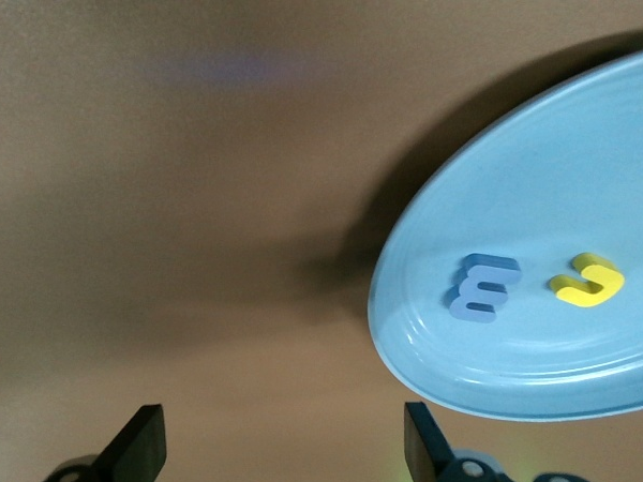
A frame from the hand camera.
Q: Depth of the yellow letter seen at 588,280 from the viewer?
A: Somewhere near 187 mm.
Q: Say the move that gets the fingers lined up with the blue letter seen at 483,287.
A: Just 88 mm to the right and 44 mm up.
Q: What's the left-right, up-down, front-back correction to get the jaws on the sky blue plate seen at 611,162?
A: I'd say 121 mm to the right, 96 mm up and 2 mm back.
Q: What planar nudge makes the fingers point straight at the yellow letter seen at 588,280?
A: Shift 137 mm to the right and 47 mm up.
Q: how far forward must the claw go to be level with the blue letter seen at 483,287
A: 28 mm forward.
